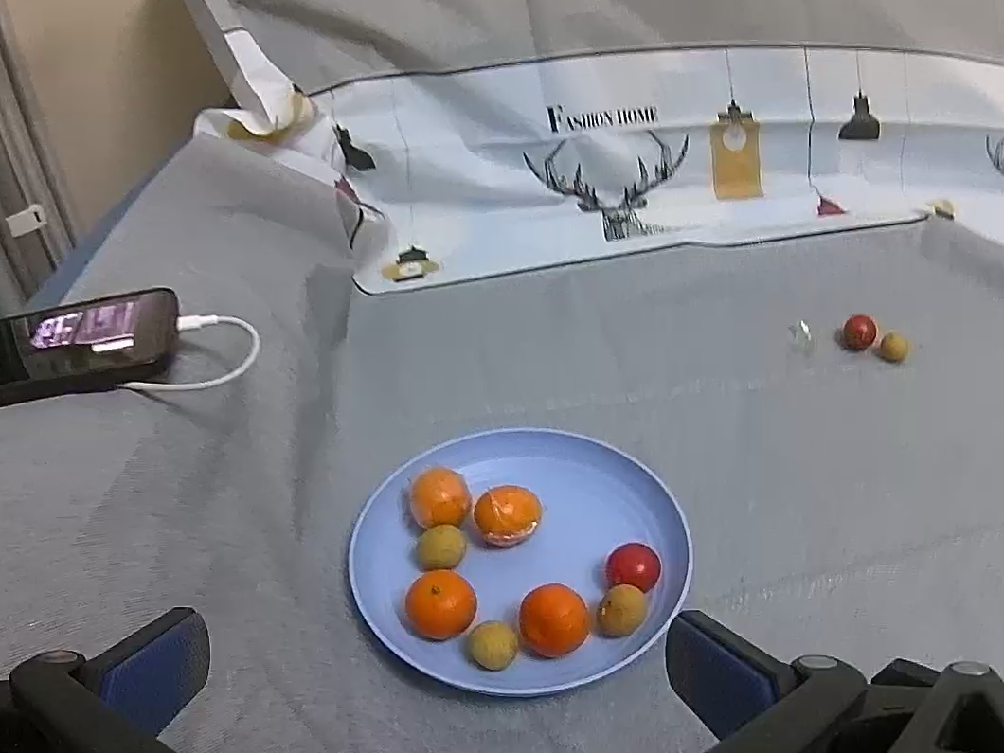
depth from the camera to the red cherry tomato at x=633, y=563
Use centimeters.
38.1
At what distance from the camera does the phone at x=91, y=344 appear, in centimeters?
34.4
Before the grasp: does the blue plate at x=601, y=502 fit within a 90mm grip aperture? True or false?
False.
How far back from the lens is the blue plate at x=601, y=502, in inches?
17.3
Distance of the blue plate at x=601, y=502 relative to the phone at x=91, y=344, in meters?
0.318
